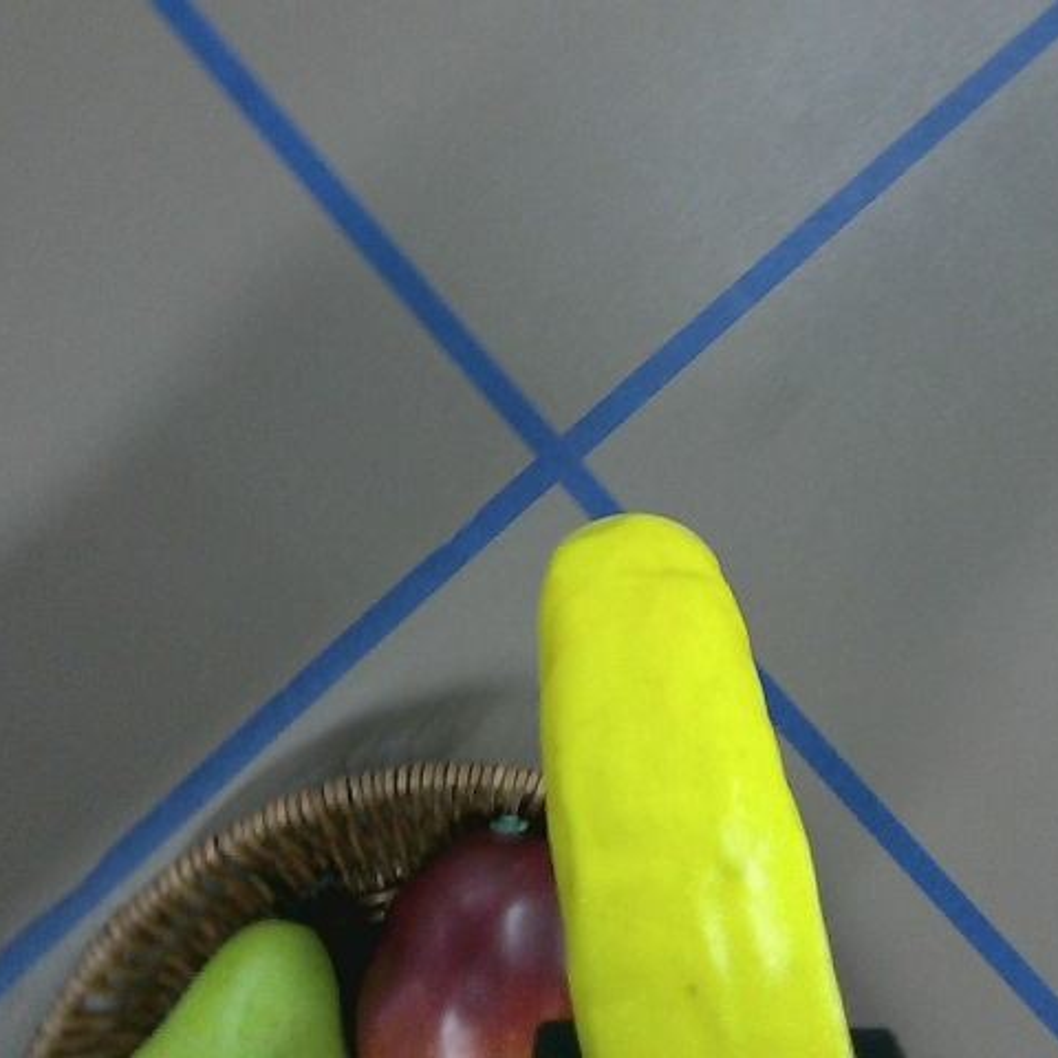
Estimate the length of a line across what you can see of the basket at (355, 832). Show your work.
Actual size ≈ 13.9 cm
Opposite edges: (52, 1010), (498, 765)
Apparent size = sqrt((498 - 52)^2 + (1010 - 765)^2) = 509 px
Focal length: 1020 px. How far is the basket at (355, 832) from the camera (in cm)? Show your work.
Depth = focal length * actual size / apparent size = 1020 * 13.9 / 509 = 27.9 cm
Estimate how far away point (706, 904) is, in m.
0.134
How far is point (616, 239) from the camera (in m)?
0.353
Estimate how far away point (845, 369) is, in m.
0.365
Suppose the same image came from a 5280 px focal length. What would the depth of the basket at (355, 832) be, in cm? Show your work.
Depth = focal length * actual size / apparent size = 5280 * 13.9 / 509 = 144.2 cm
